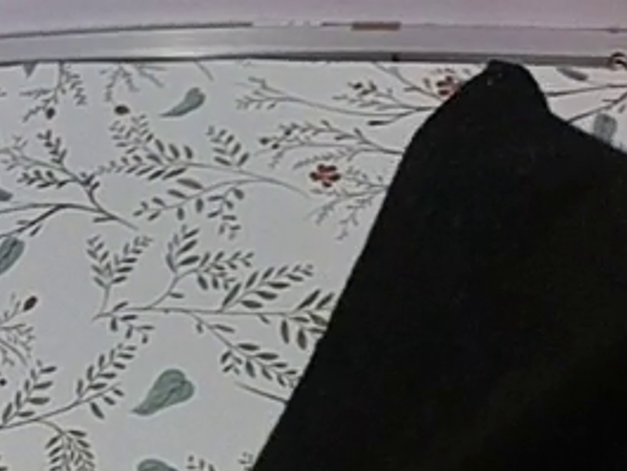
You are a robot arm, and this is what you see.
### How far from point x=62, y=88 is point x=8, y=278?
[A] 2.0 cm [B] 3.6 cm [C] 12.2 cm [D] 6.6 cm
[C] 12.2 cm

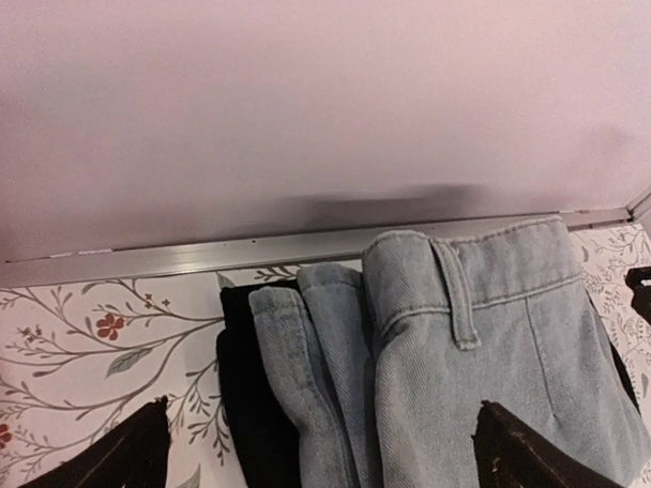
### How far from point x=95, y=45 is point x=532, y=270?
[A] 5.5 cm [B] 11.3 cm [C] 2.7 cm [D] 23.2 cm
[D] 23.2 cm

